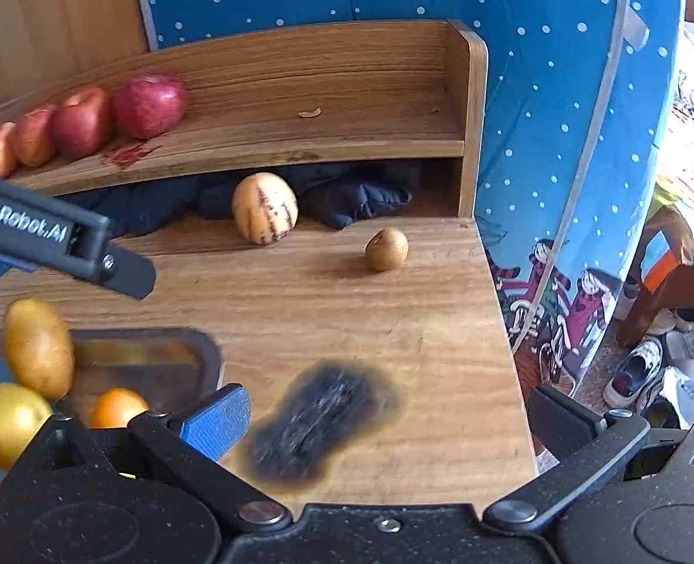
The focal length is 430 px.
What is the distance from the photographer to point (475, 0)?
0.965 ft

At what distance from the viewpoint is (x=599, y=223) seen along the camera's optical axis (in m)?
0.37

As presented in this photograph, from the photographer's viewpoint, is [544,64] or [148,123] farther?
[148,123]

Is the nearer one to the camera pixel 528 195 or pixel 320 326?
pixel 320 326

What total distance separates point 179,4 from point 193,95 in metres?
0.09

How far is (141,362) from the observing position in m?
0.25

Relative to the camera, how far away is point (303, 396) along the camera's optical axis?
23.0cm

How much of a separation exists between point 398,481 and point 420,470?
12mm

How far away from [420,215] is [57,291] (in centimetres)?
31.9

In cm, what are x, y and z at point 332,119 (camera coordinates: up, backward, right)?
(12.8, -32.4, -1.3)

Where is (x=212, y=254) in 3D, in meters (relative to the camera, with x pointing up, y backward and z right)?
(0.021, -0.326, -0.106)

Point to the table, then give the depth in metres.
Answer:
[384,314], 0.267 metres

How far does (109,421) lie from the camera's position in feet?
0.63

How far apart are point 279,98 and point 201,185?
10.9cm

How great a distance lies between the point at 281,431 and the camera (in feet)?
0.70

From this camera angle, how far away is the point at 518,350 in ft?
1.98

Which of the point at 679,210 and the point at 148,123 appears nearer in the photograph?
the point at 148,123

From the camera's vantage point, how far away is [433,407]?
216 mm
